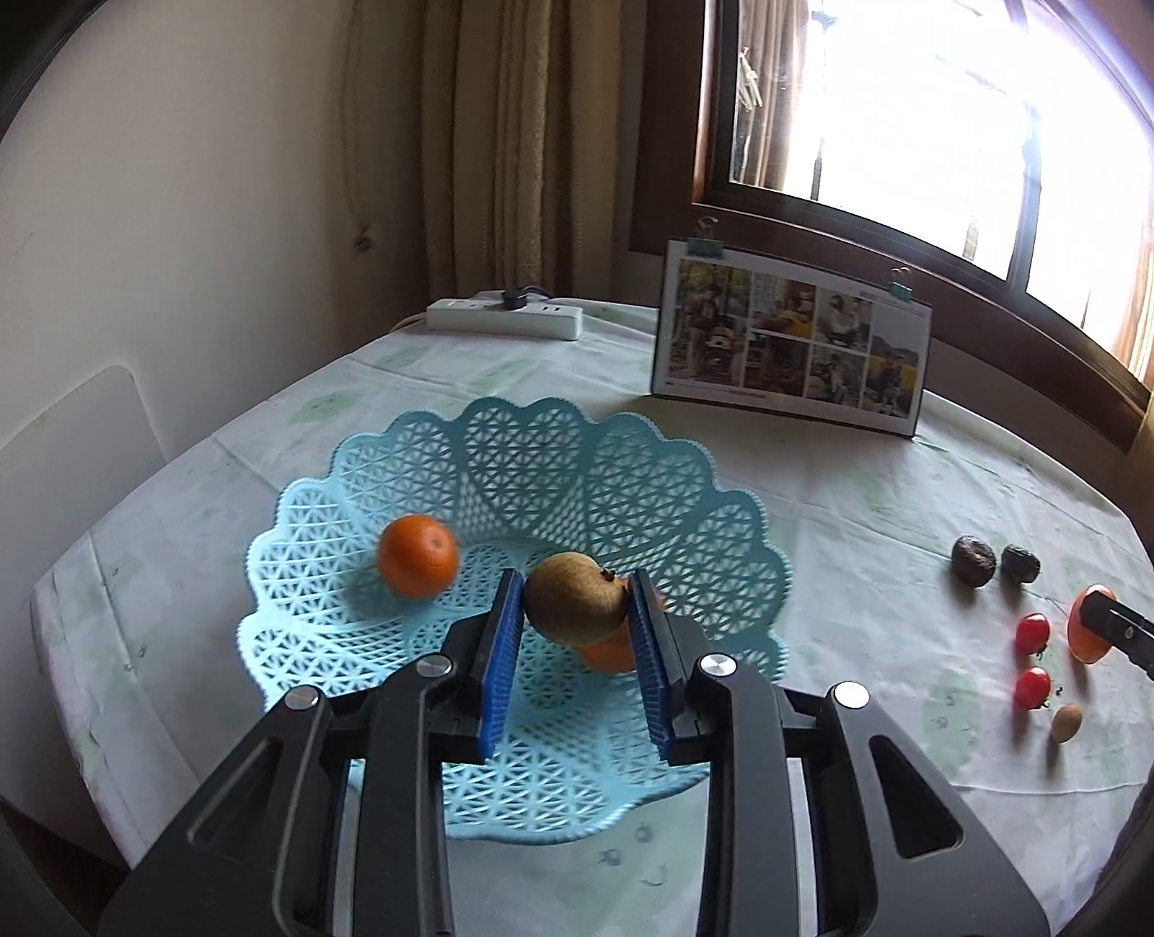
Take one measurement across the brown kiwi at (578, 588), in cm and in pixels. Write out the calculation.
Real span ≈ 2.4 cm
Edges: (558, 644), (590, 558)
Span in pixels = √((590 - 558)² + (644 - 558)²) = 92 px
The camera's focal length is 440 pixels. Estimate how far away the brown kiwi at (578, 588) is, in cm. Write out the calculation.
Distance = focal length · real span / span in pixels = 440 · 2.4 / 92 = 11.5 cm
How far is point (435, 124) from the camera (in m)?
0.597
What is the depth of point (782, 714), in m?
0.066
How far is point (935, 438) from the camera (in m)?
0.369
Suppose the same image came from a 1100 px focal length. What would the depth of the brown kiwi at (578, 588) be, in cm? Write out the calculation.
Distance = focal length · real span / span in pixels = 1100 · 2.4 / 92 = 28.7 cm
